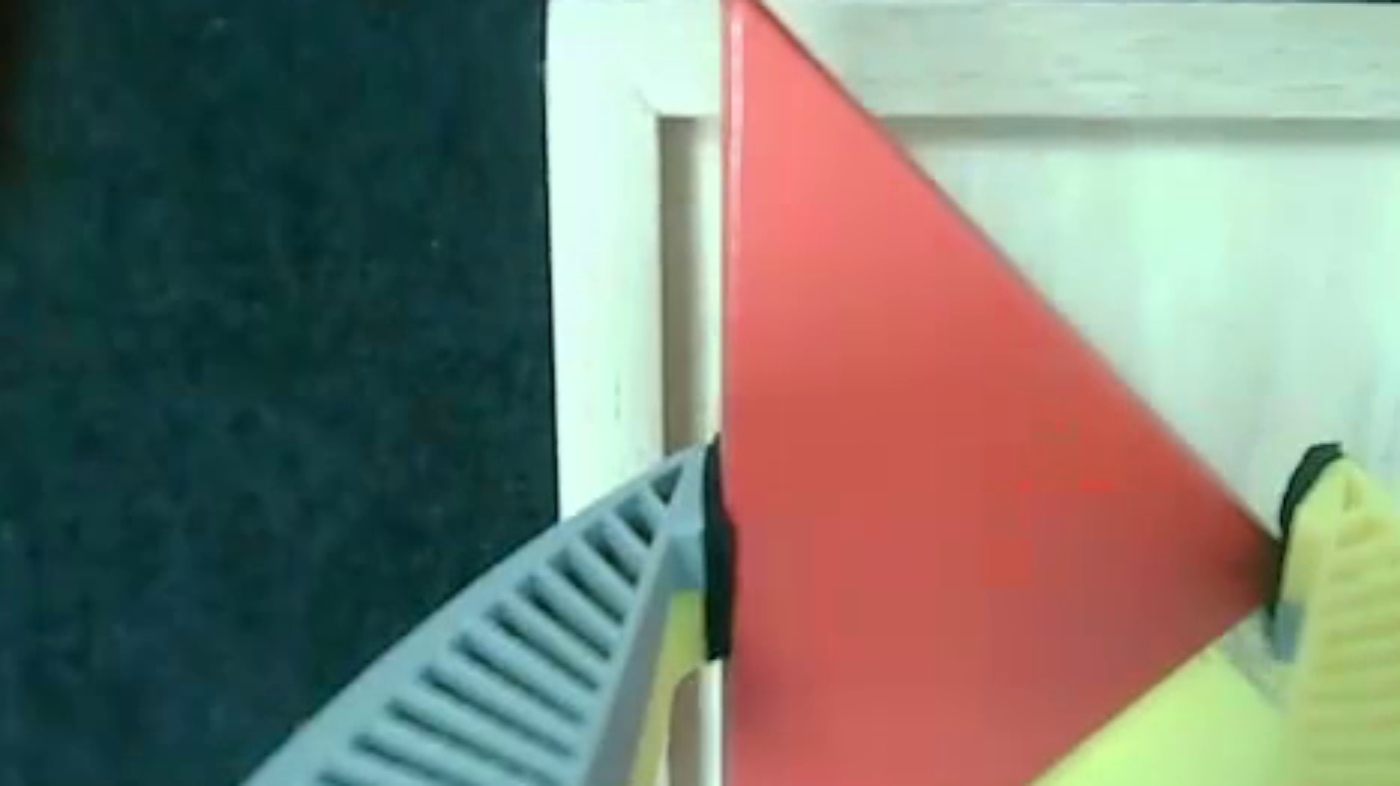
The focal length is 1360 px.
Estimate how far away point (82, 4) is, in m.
0.124
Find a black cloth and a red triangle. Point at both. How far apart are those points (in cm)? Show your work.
Black cloth: at (217, 376), depth ≈ 13.1 cm
Red triangle: at (981, 547), depth ≈ 11.7 cm
Offset across the image ≈ 7.3 cm
Depth offset = 13.1 - 11.7 = 1.4 cm
Total distance = sqrt(offset across the image^2 + depth offset^2) = sqrt(7.3^2 + 1.4^2) = 7.4 cm
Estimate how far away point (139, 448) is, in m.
0.132
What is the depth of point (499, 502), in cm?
13.6
